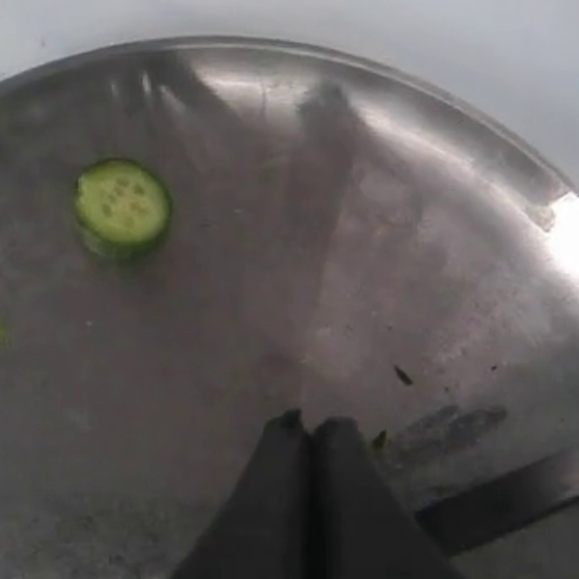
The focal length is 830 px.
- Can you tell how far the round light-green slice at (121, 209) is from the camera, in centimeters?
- approximately 22.3 centimeters
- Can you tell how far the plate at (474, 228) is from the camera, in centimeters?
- approximately 26.3 centimeters
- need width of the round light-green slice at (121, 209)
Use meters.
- approximately 0.025 meters
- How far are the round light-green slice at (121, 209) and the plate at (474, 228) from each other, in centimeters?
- approximately 11.0 centimeters
